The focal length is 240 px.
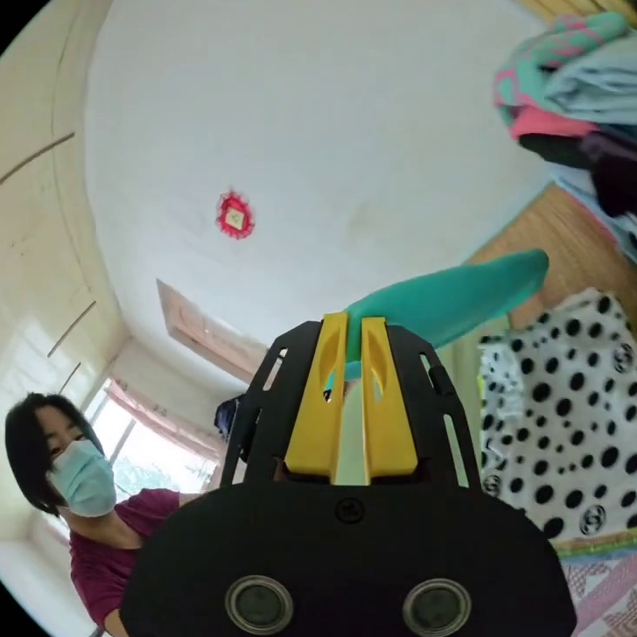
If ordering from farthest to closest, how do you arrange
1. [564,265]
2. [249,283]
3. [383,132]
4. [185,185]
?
[249,283] > [185,185] > [383,132] > [564,265]

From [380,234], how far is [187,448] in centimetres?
438.4

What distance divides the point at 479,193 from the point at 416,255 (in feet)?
1.52

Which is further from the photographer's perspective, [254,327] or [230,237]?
[254,327]

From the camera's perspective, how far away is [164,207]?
1.61m

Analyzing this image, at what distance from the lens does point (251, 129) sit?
1027mm

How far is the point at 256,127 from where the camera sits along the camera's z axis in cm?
100.9

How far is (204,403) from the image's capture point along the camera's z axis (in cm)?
405.8

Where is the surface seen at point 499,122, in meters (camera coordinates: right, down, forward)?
(0.681, -0.788, 0.606)

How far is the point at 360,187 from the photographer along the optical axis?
1.08 m

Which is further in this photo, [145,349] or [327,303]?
[145,349]

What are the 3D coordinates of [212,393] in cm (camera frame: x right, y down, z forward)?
(-197.7, 134.7, 420.3)

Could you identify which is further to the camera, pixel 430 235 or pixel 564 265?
pixel 430 235

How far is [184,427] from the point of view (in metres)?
3.70

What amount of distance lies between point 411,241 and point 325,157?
609mm

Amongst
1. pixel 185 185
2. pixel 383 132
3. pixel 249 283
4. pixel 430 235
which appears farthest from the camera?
pixel 249 283

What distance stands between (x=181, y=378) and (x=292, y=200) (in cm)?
411.6

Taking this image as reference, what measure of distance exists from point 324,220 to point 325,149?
0.38 metres

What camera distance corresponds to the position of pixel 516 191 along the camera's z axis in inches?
29.85

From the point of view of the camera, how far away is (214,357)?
337.6 cm

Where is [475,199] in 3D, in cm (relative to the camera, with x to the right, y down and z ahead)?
(69.5, -54.6, 88.6)

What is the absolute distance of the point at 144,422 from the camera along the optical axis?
350.9 cm

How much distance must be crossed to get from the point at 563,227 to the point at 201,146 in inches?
70.43
